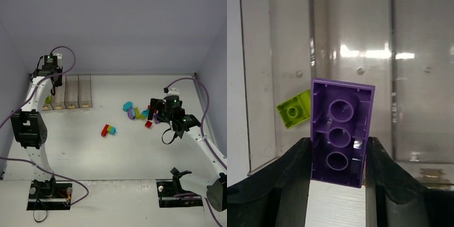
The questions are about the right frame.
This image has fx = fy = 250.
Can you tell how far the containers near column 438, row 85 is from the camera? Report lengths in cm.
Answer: 28.7 cm
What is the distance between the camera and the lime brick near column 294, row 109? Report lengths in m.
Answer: 0.313 m
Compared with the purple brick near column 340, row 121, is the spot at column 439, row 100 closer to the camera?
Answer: No
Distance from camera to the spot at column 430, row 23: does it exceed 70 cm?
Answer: No
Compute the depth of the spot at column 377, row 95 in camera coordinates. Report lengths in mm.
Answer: 304 mm
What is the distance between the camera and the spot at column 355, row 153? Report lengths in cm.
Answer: 13.8 cm
